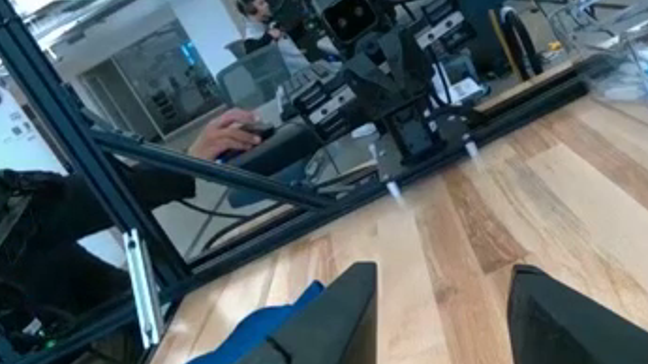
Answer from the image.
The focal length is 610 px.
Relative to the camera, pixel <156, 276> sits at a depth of 81 centimetres.
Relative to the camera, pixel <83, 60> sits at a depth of 458 centimetres.
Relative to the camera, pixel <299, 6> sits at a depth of 63 centimetres.
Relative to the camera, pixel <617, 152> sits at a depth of 54 centimetres.
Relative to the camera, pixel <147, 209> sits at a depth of 80 centimetres.
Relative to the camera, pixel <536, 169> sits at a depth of 60 centimetres.
